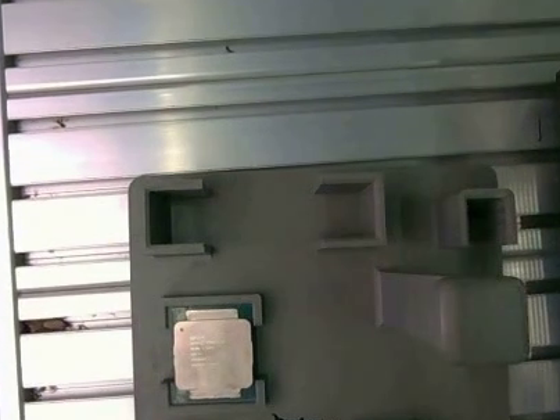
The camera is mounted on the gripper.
Input: Is the camera more than 20 centimetres away from the surface at (538,22)? Write 1 for yes and 0 for no.
Output: 1
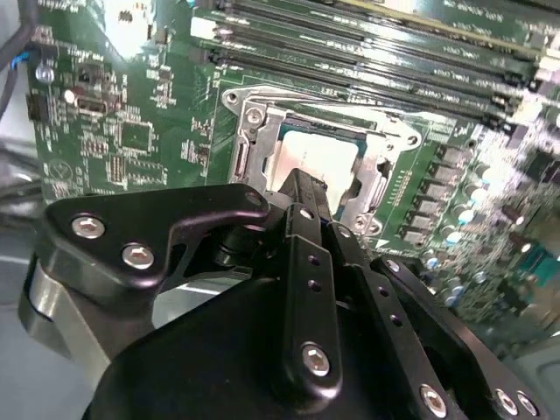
Input: Is the camera more than 37 centimetres away from the surface at (437,29)? Write 1 for yes and 0 for no.
Output: 0
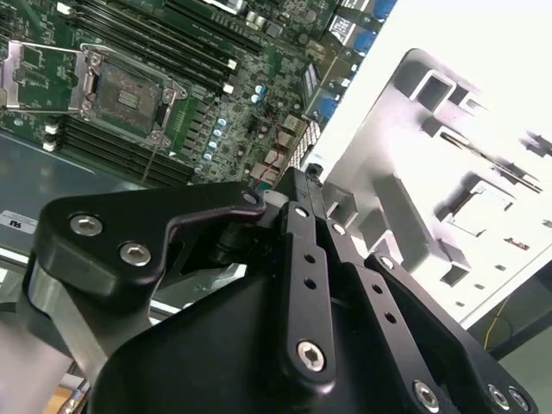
Input: Is the camera more than 90 centimetres away from the surface at (448,177)? Write 1 for yes and 0 for no.
Output: 0
